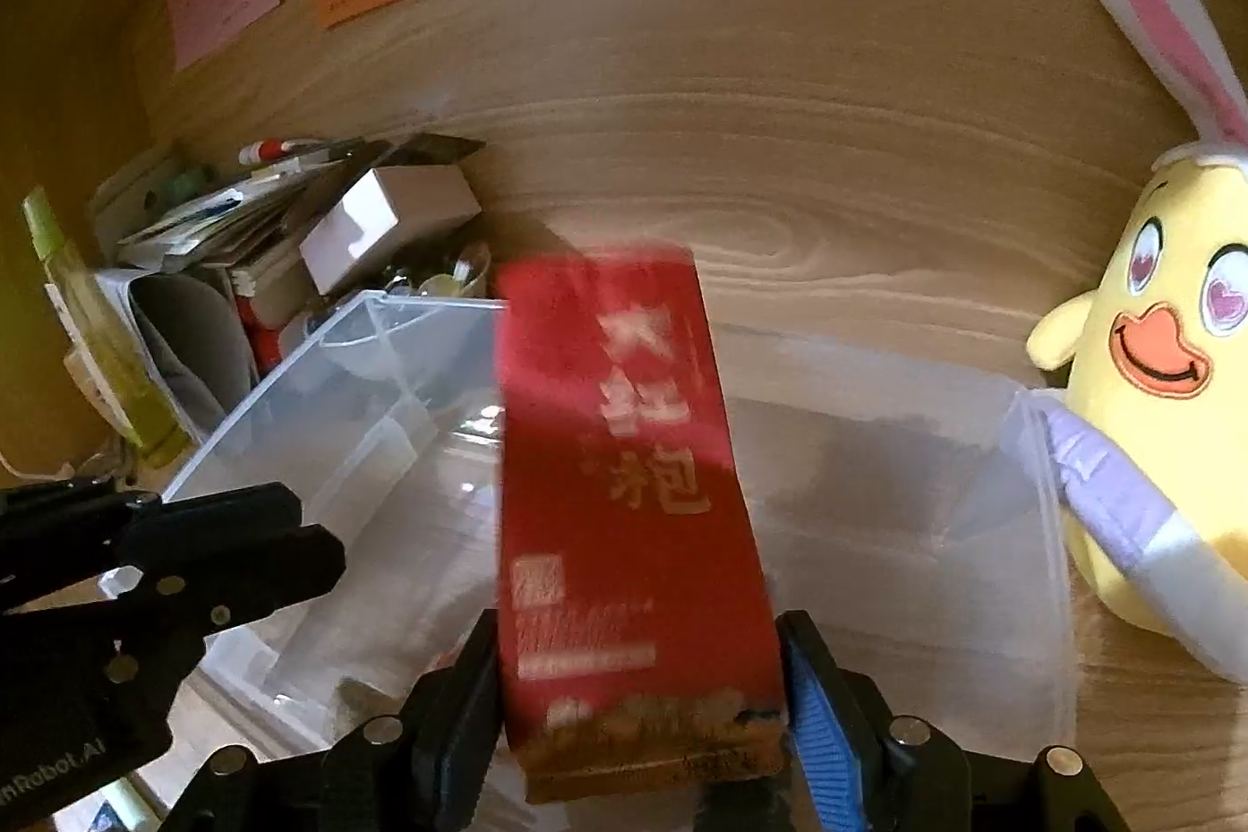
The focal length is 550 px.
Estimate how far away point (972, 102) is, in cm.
15.7
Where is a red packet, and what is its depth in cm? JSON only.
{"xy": [642, 674], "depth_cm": 9.9}
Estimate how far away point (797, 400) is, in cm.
17.5
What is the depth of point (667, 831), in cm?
13.7
